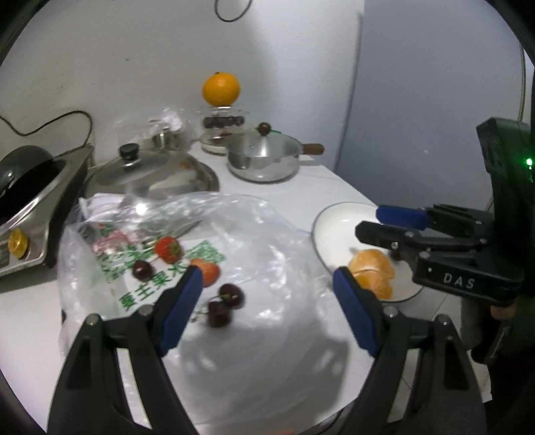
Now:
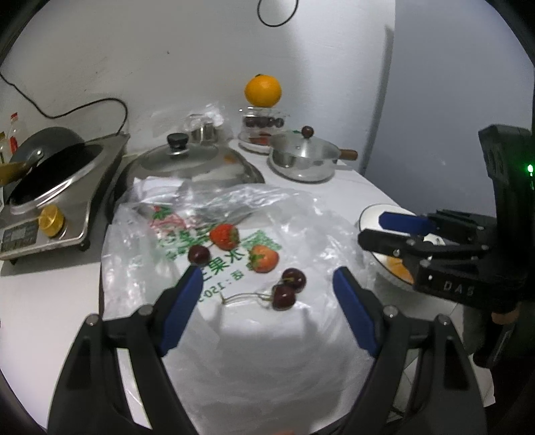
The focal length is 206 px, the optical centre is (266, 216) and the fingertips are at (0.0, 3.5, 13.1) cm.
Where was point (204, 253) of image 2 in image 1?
[146, 268]
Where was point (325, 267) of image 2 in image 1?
[269, 280]
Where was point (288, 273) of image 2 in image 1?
[224, 289]
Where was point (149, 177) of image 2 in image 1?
[97, 195]
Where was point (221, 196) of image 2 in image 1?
[159, 209]
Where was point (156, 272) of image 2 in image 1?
[95, 291]
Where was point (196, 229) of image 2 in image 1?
[141, 243]
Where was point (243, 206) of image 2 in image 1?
[182, 218]
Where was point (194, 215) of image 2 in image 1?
[137, 230]
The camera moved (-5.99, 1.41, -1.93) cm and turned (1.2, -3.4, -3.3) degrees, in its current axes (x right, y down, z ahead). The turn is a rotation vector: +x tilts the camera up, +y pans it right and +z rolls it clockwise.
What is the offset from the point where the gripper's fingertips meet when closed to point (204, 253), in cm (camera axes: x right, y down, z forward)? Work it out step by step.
Match in image 1: (146, 268)
Lens distortion: too large to triangulate
Depth ≈ 23.3 cm
Right of the camera ≈ -7.4 cm
Down from the camera ≈ 4.4 cm
Offset = (right, down, depth) - fingertips = (-7.4, 4.4, 23.3) - (0.0, 3.5, 13.1) = (-7.4, 0.9, 10.2) cm
If I closed now, would that point be between the fingertips? no
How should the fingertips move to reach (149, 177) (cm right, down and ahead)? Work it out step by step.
Match in image 1: (97, 195)
Lens distortion: too large to triangulate
Depth ≈ 24.3 cm
Right of the camera ≈ -15.8 cm
Down from the camera ≈ -5.2 cm
Offset = (right, down, depth) - fingertips = (-15.8, -5.2, 24.3) - (0.0, 3.5, 13.1) = (-15.8, -8.7, 11.2) cm
If I closed now, would that point be between the fingertips? no
